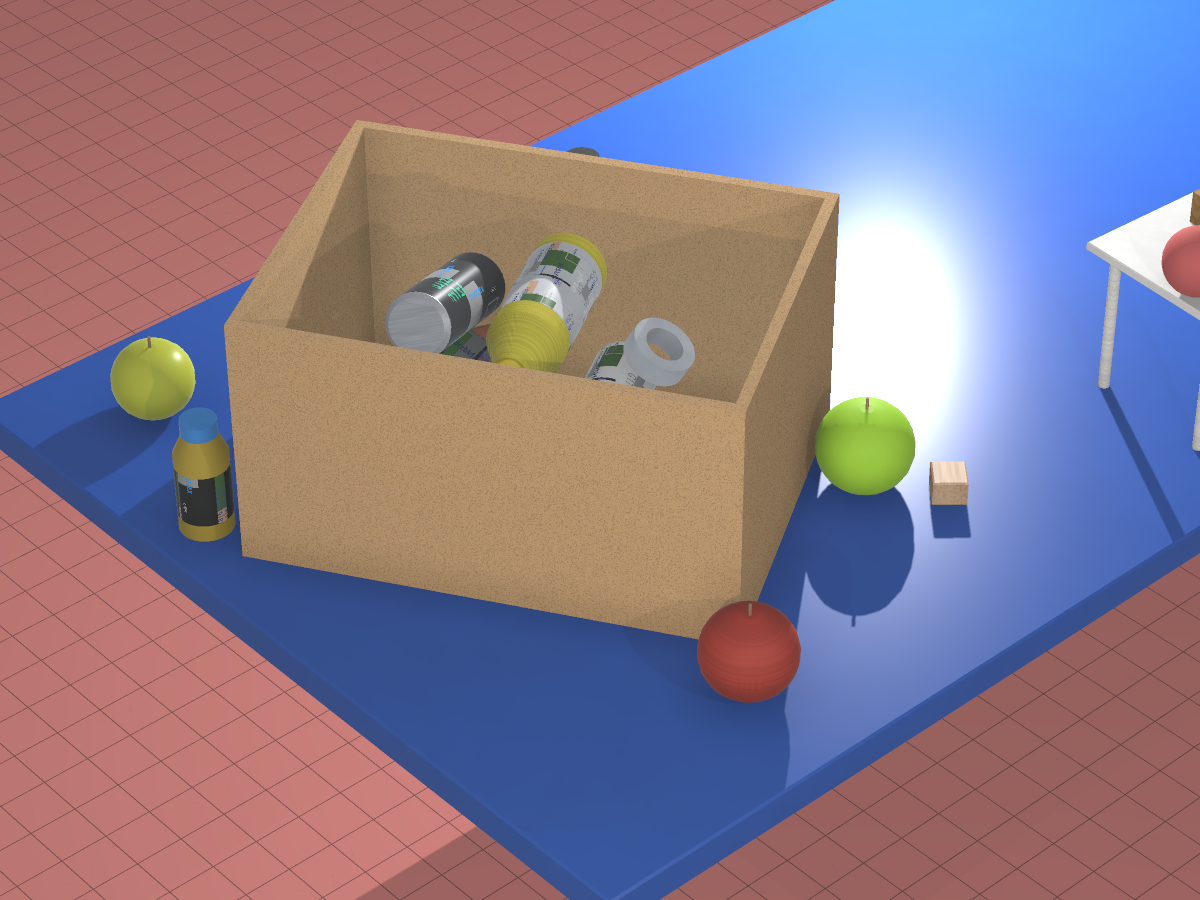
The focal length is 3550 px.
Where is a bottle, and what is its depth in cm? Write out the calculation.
Location: (547, 304)
Edge pixels: (513, 286), (582, 324)
Size in the image = √((582 − 513)² + (324 − 286)²) = 79 px
Actual size ≈ 6.1 cm
Depth = focal length × actual size ÷ size in the image = 3550 × 6.1 ÷ 79 = 274.1 cm
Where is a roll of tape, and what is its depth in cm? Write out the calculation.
Location: (652, 363)
Edge pixels: (632, 331), (685, 371)
Size in the image = √((685 − 632)² + (371 − 331)²) = 66 px
Actual size ≈ 5.1 cm
Depth = focal length × actual size ÷ size in the image = 3550 × 5.1 ÷ 66 = 274.3 cm
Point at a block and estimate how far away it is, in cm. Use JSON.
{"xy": [948, 483], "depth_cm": 281.1}
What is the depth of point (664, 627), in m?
2.70
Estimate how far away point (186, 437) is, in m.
2.74
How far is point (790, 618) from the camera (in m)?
2.71
